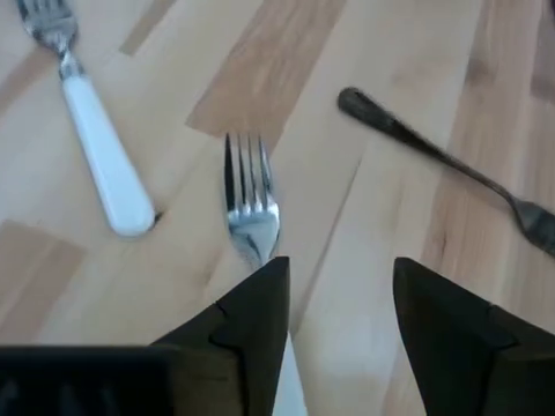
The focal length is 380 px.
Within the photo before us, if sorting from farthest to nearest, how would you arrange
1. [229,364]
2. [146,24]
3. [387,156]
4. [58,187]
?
[146,24], [387,156], [58,187], [229,364]

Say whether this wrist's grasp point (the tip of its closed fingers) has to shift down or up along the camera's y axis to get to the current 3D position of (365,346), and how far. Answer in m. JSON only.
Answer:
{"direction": "down", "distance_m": 0.041}

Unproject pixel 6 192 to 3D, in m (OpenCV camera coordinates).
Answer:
(-0.118, -0.007, 0.172)

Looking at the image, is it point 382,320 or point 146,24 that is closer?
point 382,320

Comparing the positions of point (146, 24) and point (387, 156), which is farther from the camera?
point (146, 24)

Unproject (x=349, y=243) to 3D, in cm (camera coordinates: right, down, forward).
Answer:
(3.5, 1.7, 17.6)

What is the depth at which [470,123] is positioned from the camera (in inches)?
8.29

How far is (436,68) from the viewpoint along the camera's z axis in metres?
0.225

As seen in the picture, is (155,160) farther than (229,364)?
Yes

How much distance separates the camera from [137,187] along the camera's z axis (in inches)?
6.82

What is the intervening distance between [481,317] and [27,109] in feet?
0.694

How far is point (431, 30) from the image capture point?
0.238 metres

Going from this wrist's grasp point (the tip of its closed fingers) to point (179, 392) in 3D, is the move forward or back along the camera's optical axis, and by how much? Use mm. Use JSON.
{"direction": "back", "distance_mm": 71}

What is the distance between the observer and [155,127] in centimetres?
19.1

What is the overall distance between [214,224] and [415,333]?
11.0cm

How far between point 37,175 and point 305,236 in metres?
0.125

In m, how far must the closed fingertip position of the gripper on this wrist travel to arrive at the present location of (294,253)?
0.065

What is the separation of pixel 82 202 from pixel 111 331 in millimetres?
59

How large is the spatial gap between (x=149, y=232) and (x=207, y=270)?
0.102 feet

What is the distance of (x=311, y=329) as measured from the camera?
15.9 centimetres

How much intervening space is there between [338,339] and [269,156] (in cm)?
9.3

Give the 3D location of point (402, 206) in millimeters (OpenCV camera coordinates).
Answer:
(64, -1, 186)

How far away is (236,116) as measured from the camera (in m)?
0.198

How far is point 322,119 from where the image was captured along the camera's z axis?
20.2cm

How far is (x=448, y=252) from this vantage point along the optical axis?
17.8 cm

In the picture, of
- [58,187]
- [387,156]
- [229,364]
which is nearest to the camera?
[229,364]

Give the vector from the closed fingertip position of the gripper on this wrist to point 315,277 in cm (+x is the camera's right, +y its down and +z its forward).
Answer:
(-0.2, 1.3, 6.0)
